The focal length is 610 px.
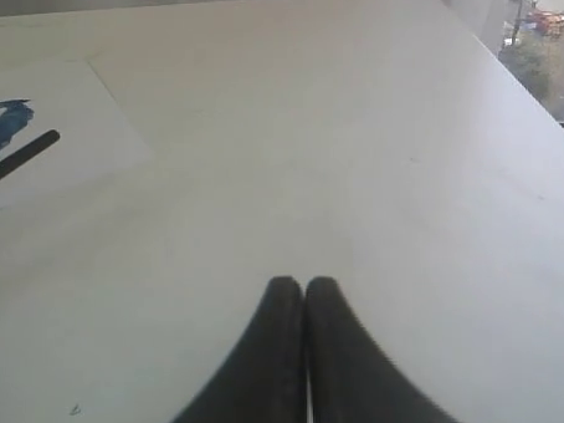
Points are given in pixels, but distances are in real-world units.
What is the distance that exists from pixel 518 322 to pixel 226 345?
0.148 metres

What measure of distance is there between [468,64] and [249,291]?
319mm

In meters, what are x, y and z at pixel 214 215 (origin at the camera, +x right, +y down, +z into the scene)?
(-0.043, 0.003, 0.393)

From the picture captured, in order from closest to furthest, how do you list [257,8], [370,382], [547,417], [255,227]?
1. [370,382]
2. [547,417]
3. [255,227]
4. [257,8]

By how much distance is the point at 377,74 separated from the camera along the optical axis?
0.528 meters

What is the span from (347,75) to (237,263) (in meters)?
0.243

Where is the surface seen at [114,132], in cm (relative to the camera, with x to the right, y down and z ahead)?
(-13.0, -6.1, 47.5)

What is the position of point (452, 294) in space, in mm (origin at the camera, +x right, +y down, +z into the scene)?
(92, 44, 333)

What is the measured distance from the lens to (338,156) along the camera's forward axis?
436mm

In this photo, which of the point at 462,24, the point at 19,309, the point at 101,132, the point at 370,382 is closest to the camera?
the point at 370,382

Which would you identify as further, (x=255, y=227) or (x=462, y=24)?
(x=462, y=24)

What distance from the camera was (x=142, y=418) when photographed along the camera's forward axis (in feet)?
0.947

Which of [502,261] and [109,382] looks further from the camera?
[502,261]

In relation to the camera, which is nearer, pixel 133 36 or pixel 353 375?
pixel 353 375

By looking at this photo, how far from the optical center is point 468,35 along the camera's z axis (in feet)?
1.904

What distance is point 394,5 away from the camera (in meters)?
0.651

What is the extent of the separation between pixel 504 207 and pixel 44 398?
0.918 ft

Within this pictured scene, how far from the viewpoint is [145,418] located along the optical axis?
289 millimetres

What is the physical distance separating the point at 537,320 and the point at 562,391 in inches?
1.60

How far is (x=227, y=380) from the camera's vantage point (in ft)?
0.281

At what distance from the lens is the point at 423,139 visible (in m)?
0.447

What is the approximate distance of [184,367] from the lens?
0.308m

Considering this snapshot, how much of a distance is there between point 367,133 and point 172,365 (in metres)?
0.231
